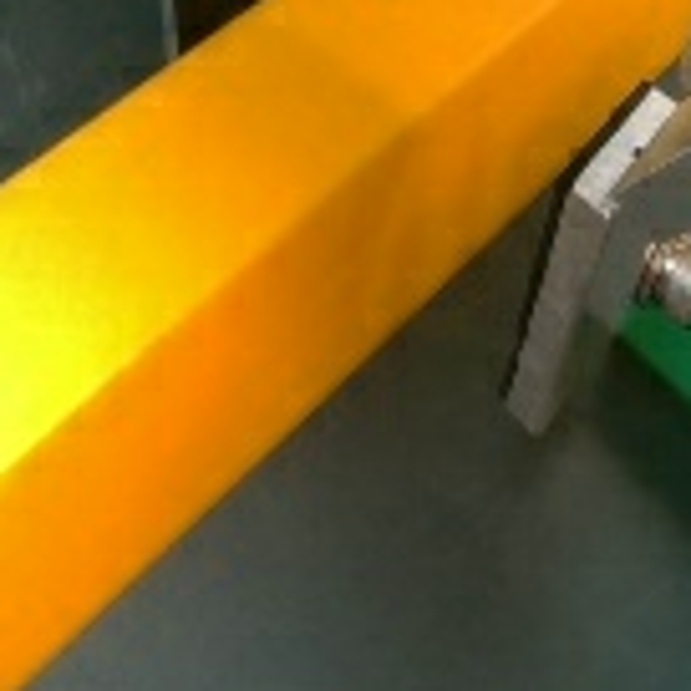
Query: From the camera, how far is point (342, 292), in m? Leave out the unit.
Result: 0.13
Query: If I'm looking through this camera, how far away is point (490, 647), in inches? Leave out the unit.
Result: 5
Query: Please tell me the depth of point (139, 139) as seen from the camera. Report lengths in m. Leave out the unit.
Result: 0.13
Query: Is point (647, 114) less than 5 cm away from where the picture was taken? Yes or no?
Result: no
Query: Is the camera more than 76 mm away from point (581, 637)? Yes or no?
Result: yes
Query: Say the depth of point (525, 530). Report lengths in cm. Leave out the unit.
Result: 13
